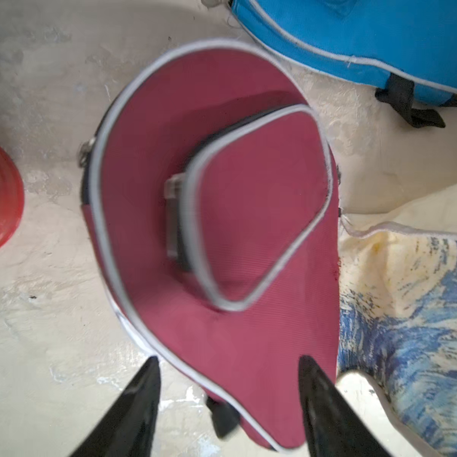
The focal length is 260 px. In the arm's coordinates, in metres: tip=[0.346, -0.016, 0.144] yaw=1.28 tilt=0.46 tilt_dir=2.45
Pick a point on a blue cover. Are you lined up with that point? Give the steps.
Blue cover: at (450, 45)
Spot straight below the gripper: (204, 277)
Error right in the image ≈ 0.208 m
Error up in the image ≈ 0.182 m
Image right, in the arm's axes = (cos(yaw), sin(yaw)) = (cos(1.28), sin(1.28)) = (0.287, 0.958)
Image up, in the arm's axes = (-sin(yaw), cos(yaw)) = (-0.958, 0.287)
Move = error right × image right + error up × image up = 0.208 × (0.287, 0.958) + 0.182 × (-0.958, 0.287) = (-0.115, 0.251) m
Target = tip + move = (0.346, -0.016) + (-0.115, 0.251) = (0.231, 0.235) m
Length of the move = √((-0.115)² + 0.251²) = 0.276 m
Lined up (within 0.02 m)? 0.276 ≥ 0.02, so no
